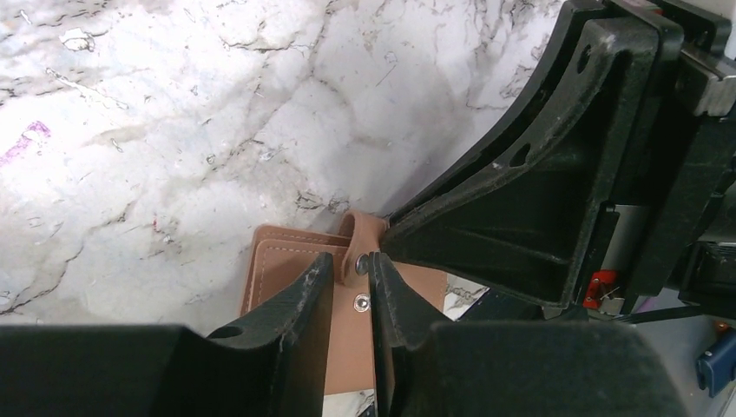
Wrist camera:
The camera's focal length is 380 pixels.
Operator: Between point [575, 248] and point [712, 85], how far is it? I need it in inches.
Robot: 2.4
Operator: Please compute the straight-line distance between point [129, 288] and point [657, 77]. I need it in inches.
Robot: 7.2
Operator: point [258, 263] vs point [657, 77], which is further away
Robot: point [258, 263]
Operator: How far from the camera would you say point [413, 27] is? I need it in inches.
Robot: 7.8
